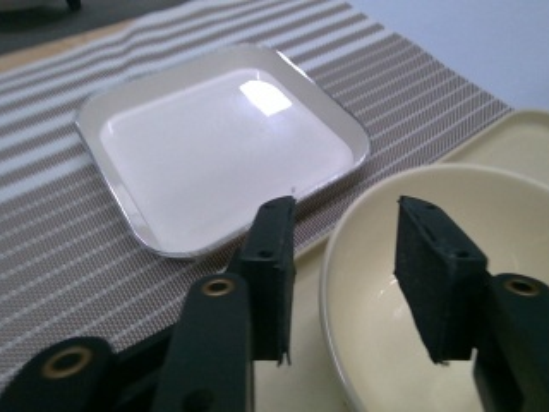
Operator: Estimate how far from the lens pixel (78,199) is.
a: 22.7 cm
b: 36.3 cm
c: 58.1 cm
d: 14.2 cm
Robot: a: 22.7 cm
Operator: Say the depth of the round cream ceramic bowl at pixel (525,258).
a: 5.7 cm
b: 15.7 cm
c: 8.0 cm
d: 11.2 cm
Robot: b: 15.7 cm
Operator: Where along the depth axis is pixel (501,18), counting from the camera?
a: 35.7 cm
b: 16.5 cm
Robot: a: 35.7 cm
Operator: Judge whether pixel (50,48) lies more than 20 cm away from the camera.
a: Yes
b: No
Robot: a: Yes
